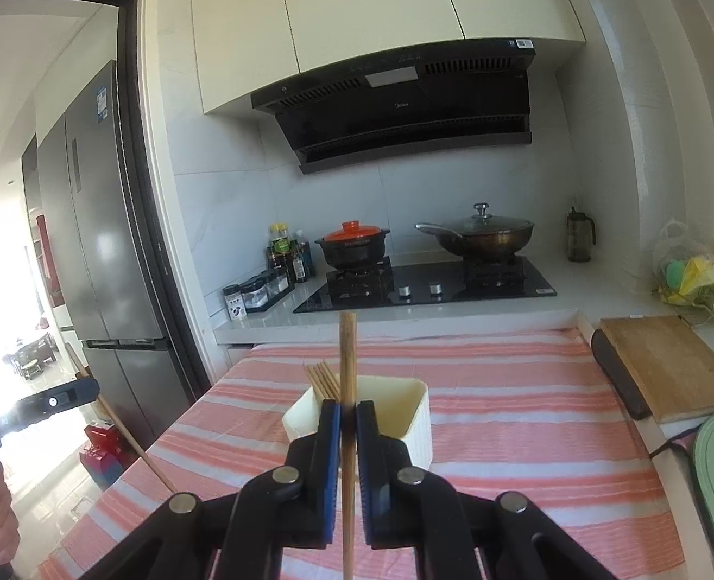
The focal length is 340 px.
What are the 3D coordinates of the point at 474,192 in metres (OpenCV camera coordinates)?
(0.446, -0.374, 1.176)

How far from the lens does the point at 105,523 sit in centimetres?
31.4

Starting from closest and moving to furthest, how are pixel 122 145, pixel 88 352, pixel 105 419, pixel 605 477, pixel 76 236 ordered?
pixel 605 477 < pixel 122 145 < pixel 76 236 < pixel 88 352 < pixel 105 419

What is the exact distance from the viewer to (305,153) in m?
1.200

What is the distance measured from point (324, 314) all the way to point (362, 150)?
0.635 meters

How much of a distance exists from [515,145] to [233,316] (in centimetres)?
117.5

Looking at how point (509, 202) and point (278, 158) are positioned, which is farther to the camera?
point (278, 158)

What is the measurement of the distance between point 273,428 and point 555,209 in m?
1.201

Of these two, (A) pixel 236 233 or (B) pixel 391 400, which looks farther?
(A) pixel 236 233

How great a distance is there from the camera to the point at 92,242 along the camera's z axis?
3.175 feet

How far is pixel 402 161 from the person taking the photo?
1.218 metres

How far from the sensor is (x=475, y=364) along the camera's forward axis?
2.086 feet

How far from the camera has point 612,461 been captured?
0.310m

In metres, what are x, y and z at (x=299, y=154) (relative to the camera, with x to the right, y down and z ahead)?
(-0.213, -0.525, 1.195)

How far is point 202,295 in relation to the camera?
936mm

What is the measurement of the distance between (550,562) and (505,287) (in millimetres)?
910

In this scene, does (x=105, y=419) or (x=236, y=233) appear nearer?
(x=236, y=233)

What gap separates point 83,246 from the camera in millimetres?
996

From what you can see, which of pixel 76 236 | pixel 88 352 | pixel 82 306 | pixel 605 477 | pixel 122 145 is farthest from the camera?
pixel 88 352

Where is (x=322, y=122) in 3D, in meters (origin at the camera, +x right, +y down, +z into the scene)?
(-0.116, -0.597, 1.076)

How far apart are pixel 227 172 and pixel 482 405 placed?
1091 mm

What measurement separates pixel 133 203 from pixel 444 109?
102.6 cm

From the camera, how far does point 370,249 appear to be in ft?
3.424
